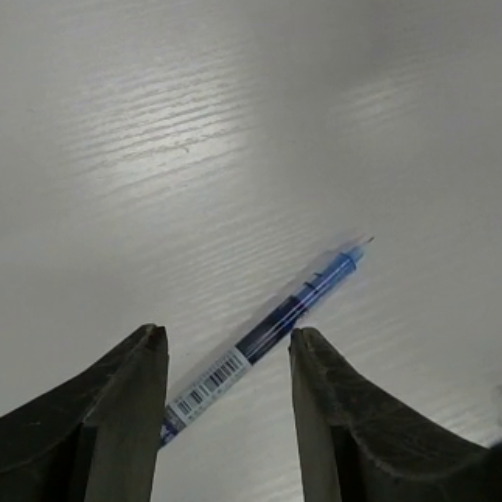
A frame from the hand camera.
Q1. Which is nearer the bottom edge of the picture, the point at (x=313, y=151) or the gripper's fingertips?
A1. The gripper's fingertips.

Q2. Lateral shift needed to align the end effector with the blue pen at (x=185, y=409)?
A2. Left: 1.5 cm.

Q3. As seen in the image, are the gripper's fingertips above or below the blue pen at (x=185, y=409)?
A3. Above.

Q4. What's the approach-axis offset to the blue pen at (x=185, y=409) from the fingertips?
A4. 1.0 cm.

